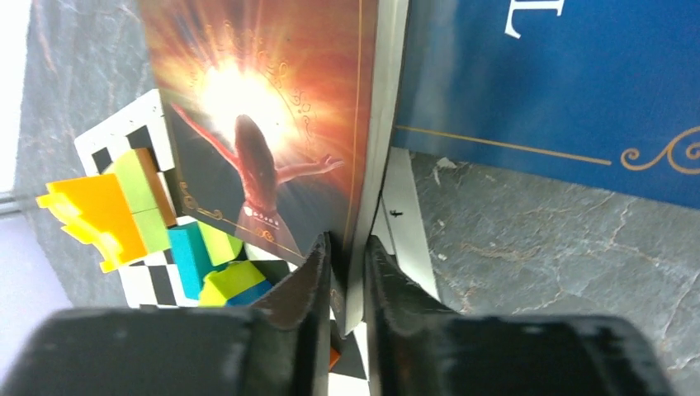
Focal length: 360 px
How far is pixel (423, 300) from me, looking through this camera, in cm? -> 8.2 cm.
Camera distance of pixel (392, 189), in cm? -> 16.4 cm.
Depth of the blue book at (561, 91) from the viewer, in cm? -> 9.2 cm.
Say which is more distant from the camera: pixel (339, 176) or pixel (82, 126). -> Pixel (82, 126).
